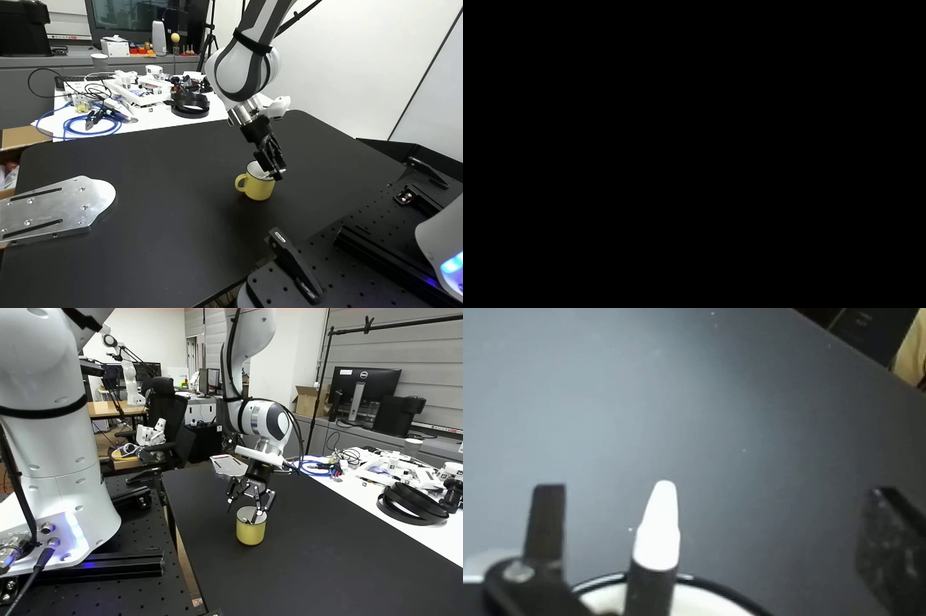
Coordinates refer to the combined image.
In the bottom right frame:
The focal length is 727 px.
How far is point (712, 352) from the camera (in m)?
0.306
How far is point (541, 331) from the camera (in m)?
0.304
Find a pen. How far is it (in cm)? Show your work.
Pixel: (655, 563)
Endpoints: (630, 559), (677, 566)
Size in pixels = sqrt((677 - 630)^2 + (566 - 559)^2) = 48 px
Actual size: about 1.1 cm
Distance = focal length * actual size / size in pixels = 727 * 1.1 / 48 = 16.7 cm
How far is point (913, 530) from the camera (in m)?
0.140
